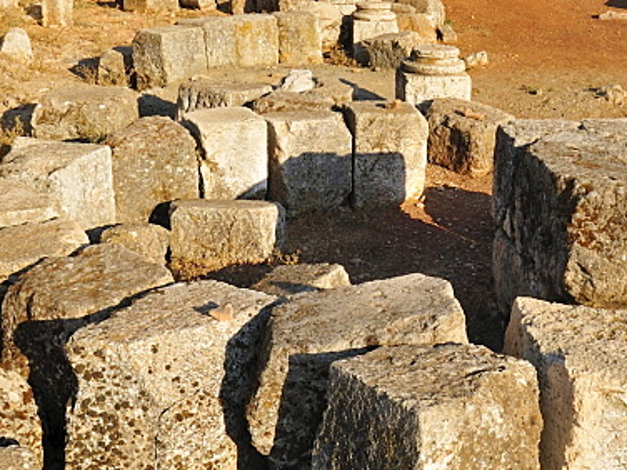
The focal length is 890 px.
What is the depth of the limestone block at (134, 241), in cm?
480.5
